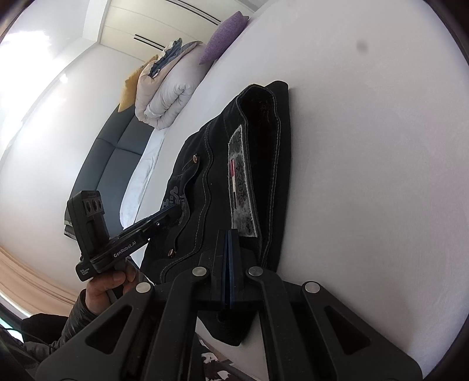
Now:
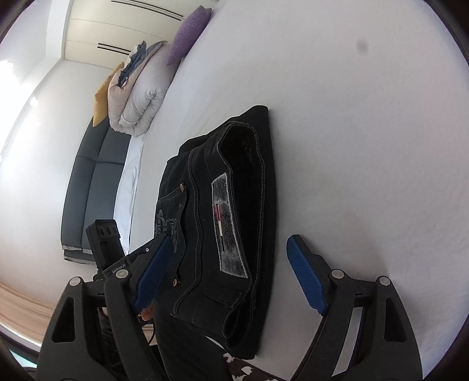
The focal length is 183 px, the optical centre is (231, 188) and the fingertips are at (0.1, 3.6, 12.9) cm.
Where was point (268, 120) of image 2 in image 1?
[288, 95]
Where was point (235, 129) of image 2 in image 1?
[255, 90]
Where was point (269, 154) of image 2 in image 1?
[286, 119]
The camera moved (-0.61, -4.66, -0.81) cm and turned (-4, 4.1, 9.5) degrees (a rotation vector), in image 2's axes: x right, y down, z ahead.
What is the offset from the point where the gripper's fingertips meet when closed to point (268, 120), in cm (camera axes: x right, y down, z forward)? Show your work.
Same point in image 1: (288, 95)
Lens distortion: too large to triangulate
Depth ≈ 15.6 cm
Right of the camera ≈ 3.4 cm
Down from the camera ≈ -6.3 cm
From the fingertips = (right, down, depth) - fingertips = (3.4, -6.3, 15.6) - (0.1, 3.6, 12.9) = (3.3, -9.9, 2.7) cm
Between the fingers? no
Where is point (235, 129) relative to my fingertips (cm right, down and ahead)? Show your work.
Same point in image 1: (255, 90)
Lens distortion: too large to triangulate
Depth ≈ 14.8 cm
Right of the camera ≈ 0.3 cm
Down from the camera ≈ -5.0 cm
From the fingertips = (right, down, depth) - fingertips = (0.3, -5.0, 14.8) - (0.1, 3.6, 12.9) = (0.2, -8.6, 1.9) cm
Between the fingers? no
